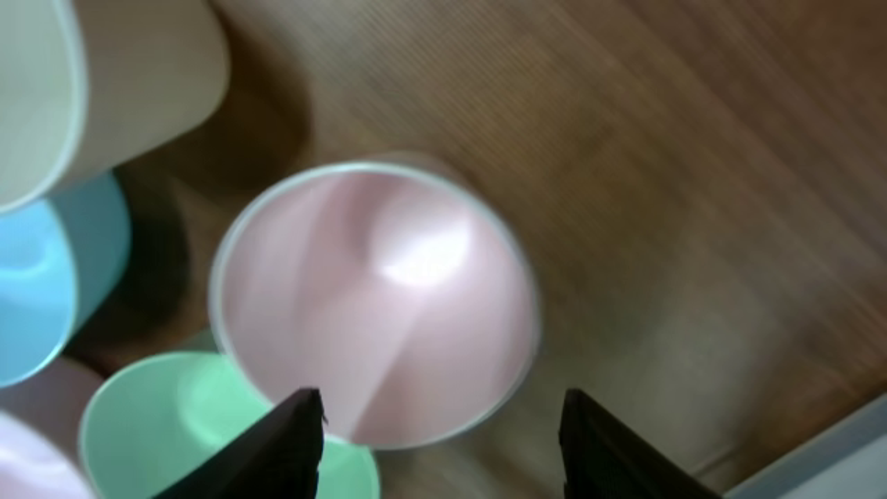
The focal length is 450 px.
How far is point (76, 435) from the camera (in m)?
0.187
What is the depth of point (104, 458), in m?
0.184
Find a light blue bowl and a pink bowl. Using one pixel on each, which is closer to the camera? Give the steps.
Light blue bowl: pixel (65, 233), depth ~ 14.3 cm
Pink bowl: pixel (374, 305), depth ~ 17.2 cm
Comparison: 14.3 < 17.2
Closer to the camera: light blue bowl
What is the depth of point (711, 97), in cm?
16.4
